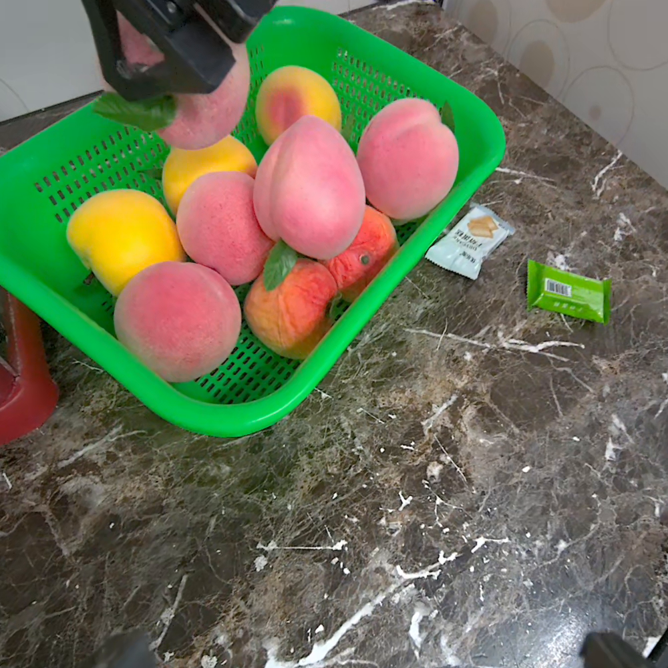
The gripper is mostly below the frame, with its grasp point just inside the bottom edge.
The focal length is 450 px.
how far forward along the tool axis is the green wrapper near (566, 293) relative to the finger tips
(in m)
0.366 m.

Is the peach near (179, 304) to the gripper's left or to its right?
Left.

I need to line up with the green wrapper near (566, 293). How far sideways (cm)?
Right: 19.5 cm.

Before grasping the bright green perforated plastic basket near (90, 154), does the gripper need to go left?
Yep.

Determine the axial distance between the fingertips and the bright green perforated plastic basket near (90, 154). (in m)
0.320 m.

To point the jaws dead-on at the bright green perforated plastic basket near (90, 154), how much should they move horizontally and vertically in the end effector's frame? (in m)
Left: 0.207 m, up: 0.088 m.

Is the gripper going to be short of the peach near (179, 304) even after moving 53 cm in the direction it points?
Nope.

